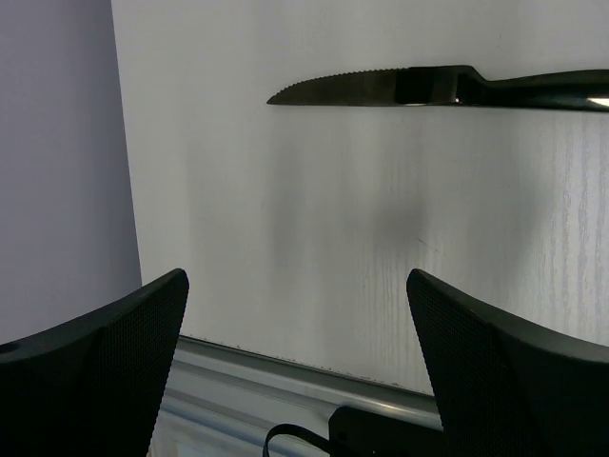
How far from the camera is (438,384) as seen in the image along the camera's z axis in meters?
0.117

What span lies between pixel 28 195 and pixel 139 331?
24.9 centimetres

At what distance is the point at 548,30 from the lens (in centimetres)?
16.0

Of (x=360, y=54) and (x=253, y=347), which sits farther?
(x=253, y=347)

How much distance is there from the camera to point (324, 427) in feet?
0.824

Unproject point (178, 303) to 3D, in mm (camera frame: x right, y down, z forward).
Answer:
(-45, 26, 133)

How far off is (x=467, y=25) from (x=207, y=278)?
9.01 inches

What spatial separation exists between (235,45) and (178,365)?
0.829 ft

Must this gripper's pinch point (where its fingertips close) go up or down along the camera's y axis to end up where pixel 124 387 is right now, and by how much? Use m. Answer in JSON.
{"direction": "down", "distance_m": 0.021}

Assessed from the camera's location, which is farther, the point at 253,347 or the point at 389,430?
the point at 253,347

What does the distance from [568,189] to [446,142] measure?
0.190ft

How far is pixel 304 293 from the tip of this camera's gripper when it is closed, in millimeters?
97

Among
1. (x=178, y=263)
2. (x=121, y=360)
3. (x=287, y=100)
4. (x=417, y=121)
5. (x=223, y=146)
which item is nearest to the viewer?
(x=121, y=360)

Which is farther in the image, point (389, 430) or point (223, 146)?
point (223, 146)

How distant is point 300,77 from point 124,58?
0.528ft

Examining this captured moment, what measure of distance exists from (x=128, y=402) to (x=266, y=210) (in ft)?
0.534

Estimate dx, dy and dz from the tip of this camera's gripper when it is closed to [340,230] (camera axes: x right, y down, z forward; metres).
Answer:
(0.024, -0.018, 0.075)

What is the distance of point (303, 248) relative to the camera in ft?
0.783

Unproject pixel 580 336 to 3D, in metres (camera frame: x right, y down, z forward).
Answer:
(0.129, 0.050, 0.173)

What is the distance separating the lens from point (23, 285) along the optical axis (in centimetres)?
27.9

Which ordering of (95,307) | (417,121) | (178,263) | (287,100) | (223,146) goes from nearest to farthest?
(417,121) < (287,100) < (223,146) < (178,263) < (95,307)

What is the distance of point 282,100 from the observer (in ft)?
0.743

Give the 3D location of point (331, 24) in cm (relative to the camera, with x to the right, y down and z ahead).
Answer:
(1.5, -11.4, 20.6)

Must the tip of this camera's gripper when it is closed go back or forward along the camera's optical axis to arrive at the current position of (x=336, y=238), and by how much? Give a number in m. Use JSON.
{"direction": "forward", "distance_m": 0.077}

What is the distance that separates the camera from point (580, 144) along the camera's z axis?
162 millimetres

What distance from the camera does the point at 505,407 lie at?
7.9cm

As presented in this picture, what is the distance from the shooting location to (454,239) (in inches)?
7.62
